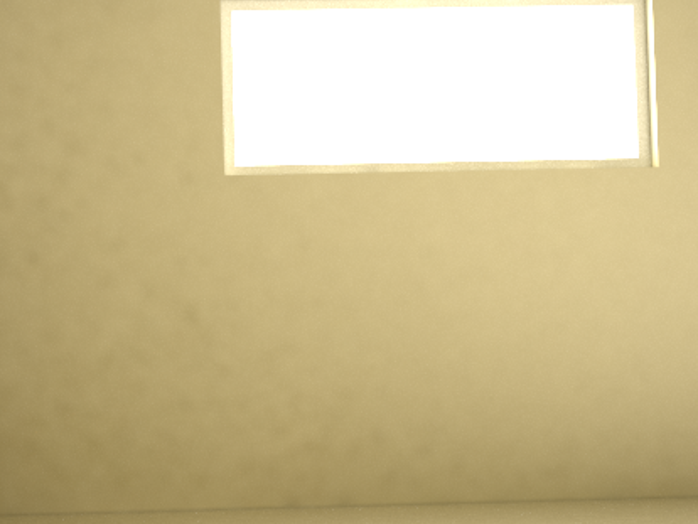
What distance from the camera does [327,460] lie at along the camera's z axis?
6.88 meters

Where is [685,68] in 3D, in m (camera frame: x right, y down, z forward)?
(1.56, -0.91, 7.21)

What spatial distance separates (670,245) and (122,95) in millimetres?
2637

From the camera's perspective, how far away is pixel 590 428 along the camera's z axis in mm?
7068

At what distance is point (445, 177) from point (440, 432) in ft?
3.86

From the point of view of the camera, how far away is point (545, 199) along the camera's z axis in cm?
708

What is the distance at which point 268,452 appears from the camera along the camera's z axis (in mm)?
6849

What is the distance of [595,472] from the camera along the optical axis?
7.06m

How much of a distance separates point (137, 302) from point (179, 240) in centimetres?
35

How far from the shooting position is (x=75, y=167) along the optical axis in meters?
6.77

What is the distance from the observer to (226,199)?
22.5ft

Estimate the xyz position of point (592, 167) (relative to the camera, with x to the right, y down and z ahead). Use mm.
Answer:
(1137, -445, 7218)

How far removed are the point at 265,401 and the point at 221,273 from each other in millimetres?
621

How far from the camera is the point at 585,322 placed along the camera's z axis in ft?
23.3

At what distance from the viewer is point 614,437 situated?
7.08 m

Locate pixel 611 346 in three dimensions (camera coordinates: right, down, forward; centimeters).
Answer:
(120, 39, 710)

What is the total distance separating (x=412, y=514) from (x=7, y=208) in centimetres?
228

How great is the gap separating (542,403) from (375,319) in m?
0.86
